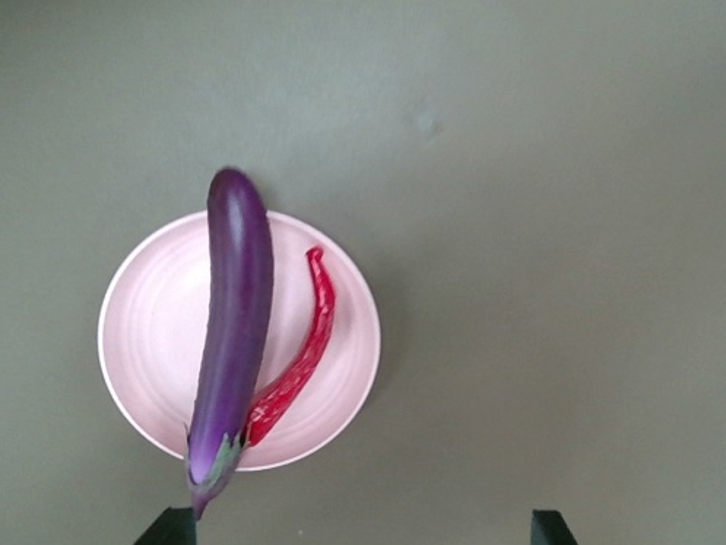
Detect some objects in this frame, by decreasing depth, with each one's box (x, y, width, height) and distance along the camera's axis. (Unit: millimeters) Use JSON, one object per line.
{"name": "red chili pepper", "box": [247, 247, 89, 200], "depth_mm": 426}
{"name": "pink plate", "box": [98, 212, 282, 258], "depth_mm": 420}
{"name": "purple eggplant", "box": [187, 168, 86, 352], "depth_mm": 368}

